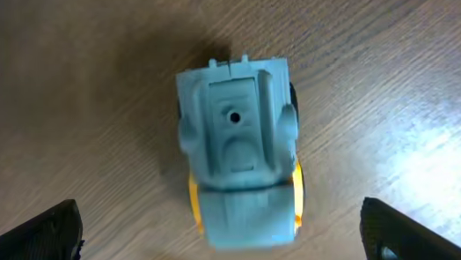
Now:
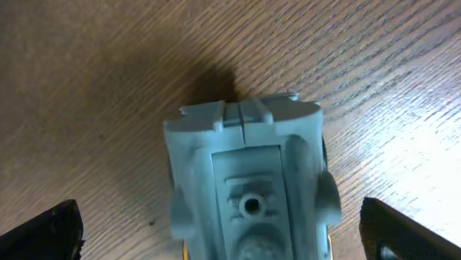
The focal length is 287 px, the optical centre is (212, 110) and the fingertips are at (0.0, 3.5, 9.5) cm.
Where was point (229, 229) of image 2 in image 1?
[220, 135]
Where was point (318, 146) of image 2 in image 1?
[283, 82]
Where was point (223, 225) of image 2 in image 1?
[216, 133]
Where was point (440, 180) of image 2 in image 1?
[395, 135]
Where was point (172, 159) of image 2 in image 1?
[181, 95]
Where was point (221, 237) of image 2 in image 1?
[214, 142]
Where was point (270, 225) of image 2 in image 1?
[247, 131]
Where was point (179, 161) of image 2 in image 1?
[187, 92]
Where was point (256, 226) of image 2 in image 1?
[238, 132]
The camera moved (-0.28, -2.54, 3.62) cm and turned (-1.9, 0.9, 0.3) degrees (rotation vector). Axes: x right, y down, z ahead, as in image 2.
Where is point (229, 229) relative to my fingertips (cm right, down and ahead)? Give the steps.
Match in image 1: (220, 135)
Lens distortion: small
With the camera's turn undone = (220, 135) rotated by (1.9, -0.9, -0.3) degrees = (216, 125)
Shift in y = 125 − 229 = -104 px
Pixels from centre = 125 − 110 = 15 px
Depth = (focal length × move down − pixels from centre × move ahead) ÷ shift = (287 × (-2.54) − 15 × 3.62) ÷ (-104) = (-728.98 − 54.3) ÷ (-104) = -783.28 ÷ (-104) = 7.5 cm
Right of the camera = (x − centre x) × depth ÷ focal length = (229 − 212) × 7.5 ÷ 287 = 0.4 cm
Down from the camera = (y − centre y) × depth ÷ focal length = (229 − 110) × 7.5 ÷ 287 = 3.1 cm
Offset = (right, down, depth) − fingertips = (0.4, 3.1, 7.5) − (0.0, 3.5, 9.5) = (0.4, -0.4, -2.0) cm
Between the fingers? maybe
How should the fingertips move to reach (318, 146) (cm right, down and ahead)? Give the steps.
Match in image 1: (283, 82)
Lens distortion: small
With the camera's turn undone = (283, 82) rotated by (1.9, -0.9, -0.3) degrees = (278, 72)
Shift in y = 72 − 146 = -74 px
Pixels from centre = 72 − 110 = -38 px
Depth = (focal length × move down − pixels from centre × move ahead) ÷ shift = (287 × (-2.54) − (-38) × 3.62) ÷ (-74) = (-728.98 − (-137.56)) ÷ (-74) = -591.42 ÷ (-74) = 8.0 cm
Right of the camera = (x − centre x) × depth ÷ focal length = (318 − 212) × 8.0 ÷ 287 = 3.0 cm
Down from the camera = (y − centre y) × depth ÷ focal length = (146 − 110) × 8.0 ÷ 287 = 1.0 cm
Offset = (right, down, depth) − fingertips = (3.0, 1.0, 8.0) − (0.0, 3.5, 9.5) = (3.0, -2.5, -1.5) cm
Between the fingers? no
